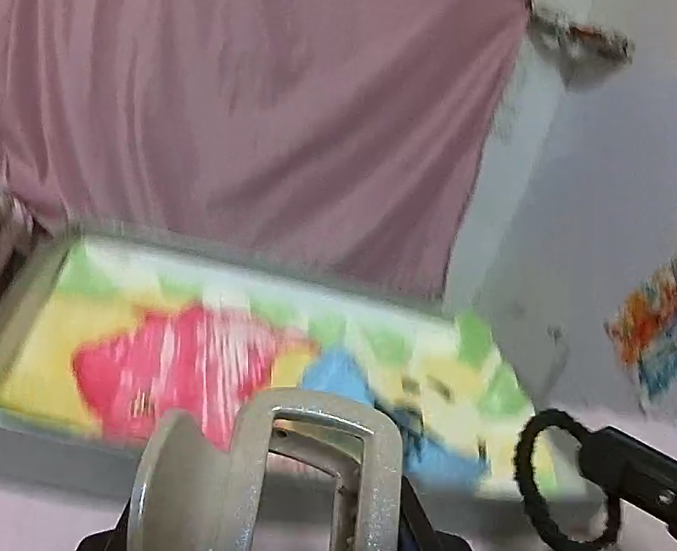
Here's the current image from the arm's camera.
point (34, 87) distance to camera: 1.051 metres
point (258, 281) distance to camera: 0.418 metres
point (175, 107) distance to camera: 1.182 metres
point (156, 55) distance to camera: 1.120 metres
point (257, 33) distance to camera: 1.158 metres
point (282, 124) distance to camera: 1.264 metres
